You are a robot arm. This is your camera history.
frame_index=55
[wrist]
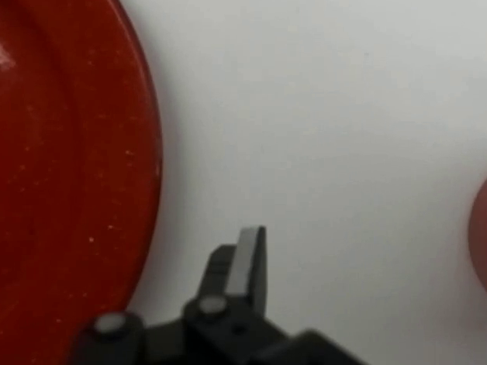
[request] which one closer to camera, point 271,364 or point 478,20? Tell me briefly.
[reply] Point 271,364 is the nearer one.
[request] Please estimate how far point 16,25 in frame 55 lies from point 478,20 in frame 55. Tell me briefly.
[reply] I get 20.2 centimetres.
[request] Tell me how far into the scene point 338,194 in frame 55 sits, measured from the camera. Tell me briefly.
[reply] About 25.0 centimetres from the camera.
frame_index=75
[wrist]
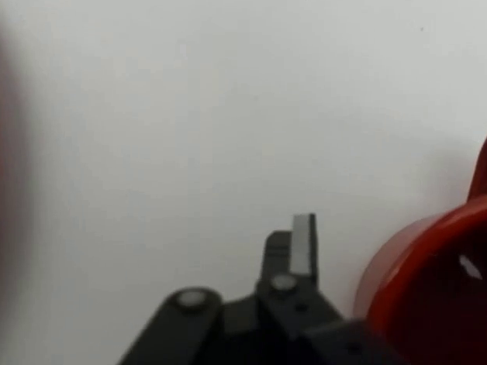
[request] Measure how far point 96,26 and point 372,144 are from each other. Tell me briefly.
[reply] approx 11.7 centimetres
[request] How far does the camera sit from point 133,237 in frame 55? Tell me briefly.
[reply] Depth: 24.5 centimetres.
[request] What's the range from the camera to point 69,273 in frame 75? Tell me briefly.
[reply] Its depth is about 22.6 centimetres.
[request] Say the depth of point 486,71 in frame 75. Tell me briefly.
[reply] Looks like 21.2 centimetres.
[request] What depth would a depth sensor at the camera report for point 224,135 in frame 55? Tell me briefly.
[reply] I'd estimate 25.7 centimetres.
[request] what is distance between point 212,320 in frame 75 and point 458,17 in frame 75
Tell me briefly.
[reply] Approximately 16.5 centimetres.
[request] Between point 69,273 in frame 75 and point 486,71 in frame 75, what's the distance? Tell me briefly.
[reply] I'd say 17.8 centimetres.
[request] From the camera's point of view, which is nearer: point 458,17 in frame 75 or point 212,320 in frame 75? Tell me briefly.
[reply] That's point 212,320 in frame 75.
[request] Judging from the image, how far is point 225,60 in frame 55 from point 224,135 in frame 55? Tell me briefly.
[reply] Just about 3.4 centimetres.
